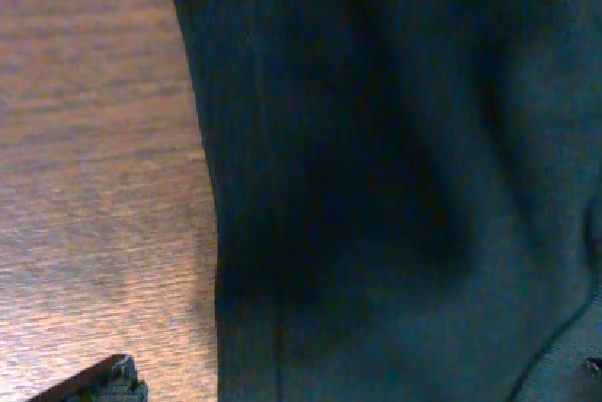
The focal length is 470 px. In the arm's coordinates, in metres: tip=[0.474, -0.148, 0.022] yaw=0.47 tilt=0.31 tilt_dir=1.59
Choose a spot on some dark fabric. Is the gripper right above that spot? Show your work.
Dark fabric: at (512, 130)
Going straight down, the gripper lands at: (340, 328)
Gap right in the picture ≈ 0.044 m
Gap up in the picture ≈ 0.051 m
Picture right, in the arm's axes = (cos(yaw), sin(yaw)) = (cos(0.47), sin(0.47)) = (0.892, 0.453)
Picture up, in the arm's axes = (-sin(yaw), cos(yaw)) = (-0.453, 0.892)
Move = gap right × picture right + gap up × picture up = 0.044 × (0.892, 0.453) + 0.051 × (-0.453, 0.892) = (0.016, 0.065) m
New position = tip + move = (0.474, -0.148) + (0.016, 0.065) = (0.490, -0.083) m
Distance to move = √(0.016² + 0.065²) = 0.067 m
Lined up (within 0.02 m)? 0.067 ≥ 0.02, so no
